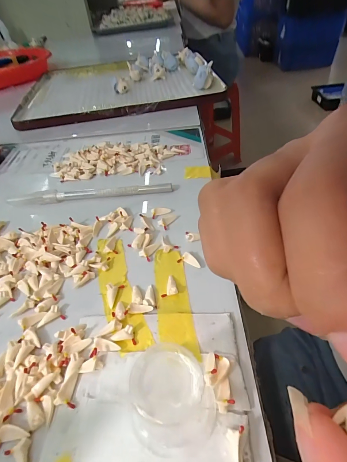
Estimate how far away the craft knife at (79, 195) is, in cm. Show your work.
Edge pixels: (7, 200), (173, 189)
Physical span parallel to the image plane ≈ 15.1 cm
Span in the image = √((173 − 7)² + (200 − 189)²) = 166 px
Focal length ≈ 270 px
Depth = focal length × physical span / span in the image = 270 × 15.1 / 166 = 24.6 cm
